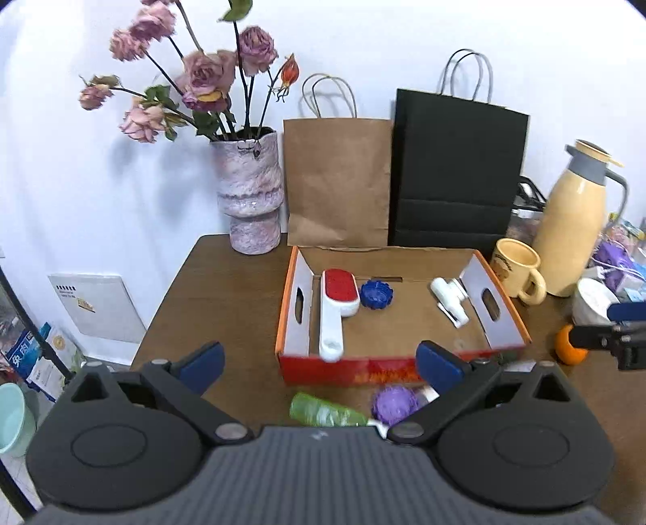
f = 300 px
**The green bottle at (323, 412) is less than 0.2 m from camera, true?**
No.

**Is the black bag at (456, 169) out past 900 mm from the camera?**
No.

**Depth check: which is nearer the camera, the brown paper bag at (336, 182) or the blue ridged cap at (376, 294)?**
It's the blue ridged cap.

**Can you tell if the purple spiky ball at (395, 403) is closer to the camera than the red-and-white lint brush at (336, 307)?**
Yes.

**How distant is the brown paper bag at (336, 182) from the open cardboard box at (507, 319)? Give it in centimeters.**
Around 39.2 cm.

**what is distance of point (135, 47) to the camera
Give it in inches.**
The depth is 12.0 in.

